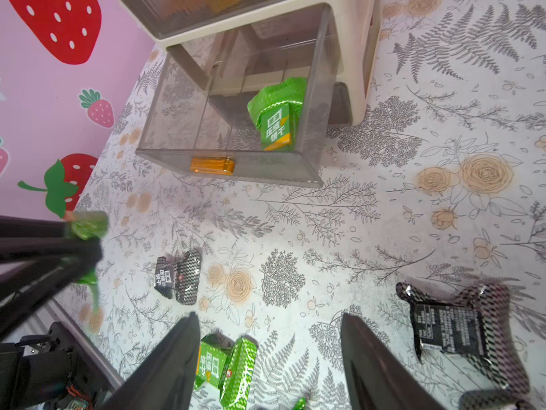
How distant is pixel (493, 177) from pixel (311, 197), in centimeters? approx. 17.8 cm
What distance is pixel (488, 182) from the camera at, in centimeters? approx. 22.4 cm
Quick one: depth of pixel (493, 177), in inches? approx. 8.8 in
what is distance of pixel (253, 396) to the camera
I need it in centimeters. approx. 25.3 cm
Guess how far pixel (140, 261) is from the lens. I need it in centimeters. approx. 39.0 cm
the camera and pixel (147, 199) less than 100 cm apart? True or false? true
